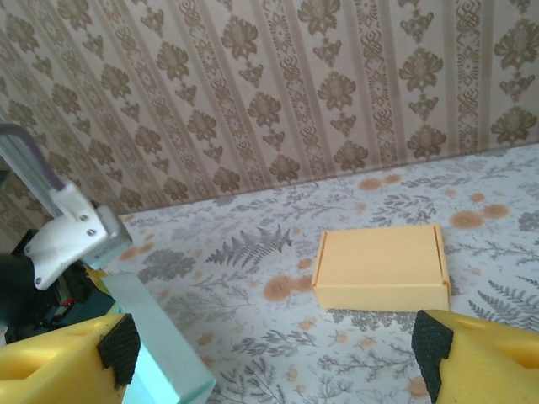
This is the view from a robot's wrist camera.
If the goal is to close the gap to the pale turquoise paper box at (171,374), should the gripper travel up or down in the image? down
which direction does the pale turquoise paper box at (171,374) need to be dragged to reach the tan box at (382,268), right or left? right
Say whether the pale turquoise paper box at (171,374) appears up or down from the tan box at (382,268) in the image. down
Is it true that advancing the gripper 62 mm would make its fingertips overshoot the pale turquoise paper box at (171,374)? no
